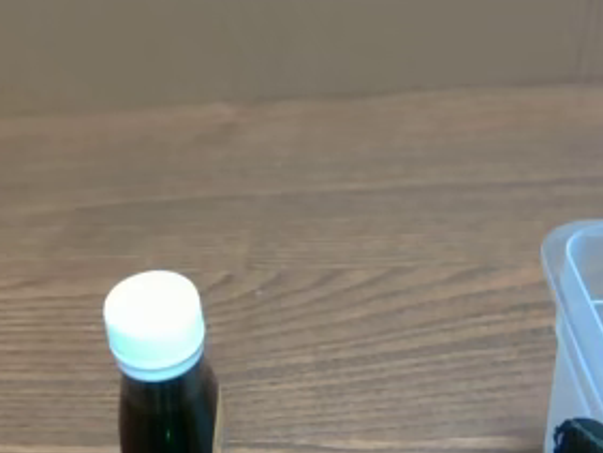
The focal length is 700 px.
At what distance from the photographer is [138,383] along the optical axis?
20.7 cm

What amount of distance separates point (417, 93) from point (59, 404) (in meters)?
0.410

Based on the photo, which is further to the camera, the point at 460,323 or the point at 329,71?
the point at 329,71

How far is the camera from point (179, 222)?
45.0cm

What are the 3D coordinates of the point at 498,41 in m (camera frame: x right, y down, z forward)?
(0.161, -0.153, 0.594)

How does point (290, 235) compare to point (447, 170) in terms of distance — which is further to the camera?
point (447, 170)

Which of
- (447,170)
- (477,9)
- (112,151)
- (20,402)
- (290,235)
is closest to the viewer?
(20,402)

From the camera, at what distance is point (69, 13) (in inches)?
22.17

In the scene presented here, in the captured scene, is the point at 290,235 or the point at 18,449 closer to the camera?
the point at 18,449

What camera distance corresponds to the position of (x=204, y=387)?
220 millimetres

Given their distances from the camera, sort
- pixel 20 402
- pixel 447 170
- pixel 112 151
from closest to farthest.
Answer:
pixel 20 402, pixel 447 170, pixel 112 151

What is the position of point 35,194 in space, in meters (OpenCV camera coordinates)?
(-0.194, -0.023, 0.490)

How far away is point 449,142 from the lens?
53.0 cm

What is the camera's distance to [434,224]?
44.1cm

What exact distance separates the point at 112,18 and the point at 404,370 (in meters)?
0.393

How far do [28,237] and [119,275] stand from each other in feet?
0.272

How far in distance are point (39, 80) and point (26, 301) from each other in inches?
11.12

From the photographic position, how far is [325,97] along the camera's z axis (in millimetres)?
610

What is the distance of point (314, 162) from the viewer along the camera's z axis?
0.515 meters

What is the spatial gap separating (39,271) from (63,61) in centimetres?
25.2

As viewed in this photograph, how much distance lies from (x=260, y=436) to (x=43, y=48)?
0.422 metres

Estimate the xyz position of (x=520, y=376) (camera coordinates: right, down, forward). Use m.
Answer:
(0.098, 0.068, 0.333)

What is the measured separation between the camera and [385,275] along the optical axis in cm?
39.8
